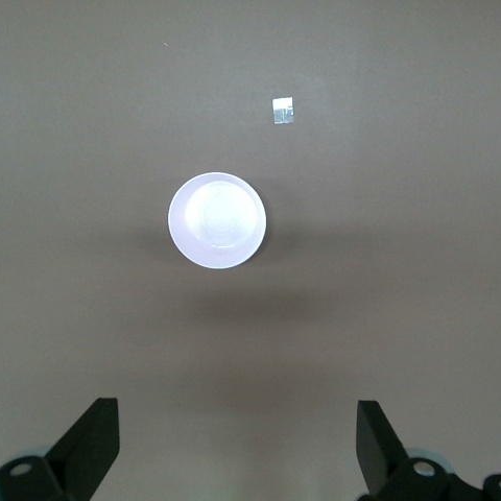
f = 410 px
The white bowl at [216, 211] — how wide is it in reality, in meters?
0.121 m
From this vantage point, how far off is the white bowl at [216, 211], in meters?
0.528 m
